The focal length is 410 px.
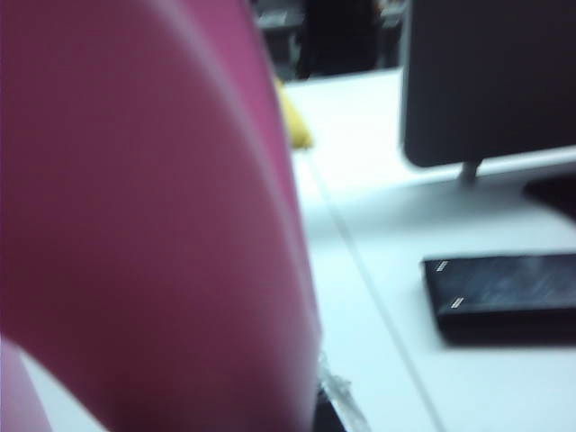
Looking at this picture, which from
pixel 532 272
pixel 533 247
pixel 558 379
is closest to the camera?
pixel 558 379

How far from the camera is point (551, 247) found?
423mm

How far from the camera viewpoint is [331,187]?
611 millimetres

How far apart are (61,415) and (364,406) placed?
0.712 ft

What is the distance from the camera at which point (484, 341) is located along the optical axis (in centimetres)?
32.2

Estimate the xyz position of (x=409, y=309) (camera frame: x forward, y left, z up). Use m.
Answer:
(0.363, -0.103, -0.084)

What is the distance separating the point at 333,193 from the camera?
0.588 meters

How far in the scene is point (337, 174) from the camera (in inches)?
25.77

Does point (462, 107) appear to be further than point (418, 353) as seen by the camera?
Yes

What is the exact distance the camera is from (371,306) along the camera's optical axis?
0.372 metres

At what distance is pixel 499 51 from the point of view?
0.495 meters

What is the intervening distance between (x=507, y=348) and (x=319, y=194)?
13.11 inches

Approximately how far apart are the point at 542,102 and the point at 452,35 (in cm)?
16.4

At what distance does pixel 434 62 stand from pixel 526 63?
123 mm

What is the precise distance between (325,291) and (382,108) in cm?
68.1

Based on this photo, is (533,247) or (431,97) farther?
(431,97)

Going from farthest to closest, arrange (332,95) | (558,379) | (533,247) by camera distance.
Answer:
(332,95)
(533,247)
(558,379)

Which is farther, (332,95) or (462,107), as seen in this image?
(332,95)

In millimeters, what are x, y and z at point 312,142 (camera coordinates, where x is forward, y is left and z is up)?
(786, -38, 139)

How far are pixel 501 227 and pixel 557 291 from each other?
15.4cm

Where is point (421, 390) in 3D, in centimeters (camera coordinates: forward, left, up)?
(29.0, -9.1, -12.4)

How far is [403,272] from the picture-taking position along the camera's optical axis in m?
0.410

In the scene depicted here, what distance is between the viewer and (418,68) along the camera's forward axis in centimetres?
48.9
